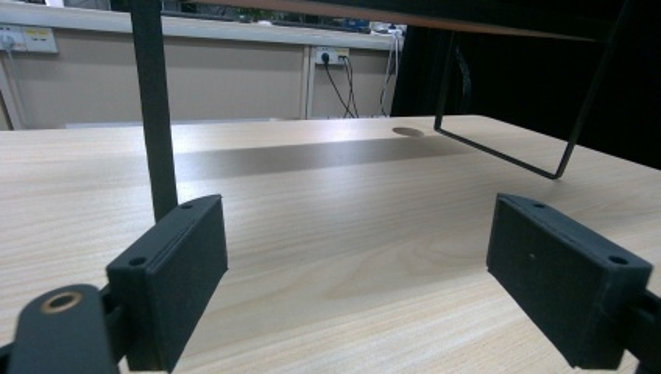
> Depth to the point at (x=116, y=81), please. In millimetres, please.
Roughly 1215 mm.
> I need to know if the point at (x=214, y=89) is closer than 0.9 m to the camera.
no
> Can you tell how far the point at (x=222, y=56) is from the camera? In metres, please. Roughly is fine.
It's roughly 1.34 m from the lens.
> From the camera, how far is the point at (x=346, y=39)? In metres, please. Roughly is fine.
1.55 m or so.
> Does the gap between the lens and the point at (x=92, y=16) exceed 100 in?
no
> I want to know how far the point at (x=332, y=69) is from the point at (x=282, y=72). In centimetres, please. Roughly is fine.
~25 cm
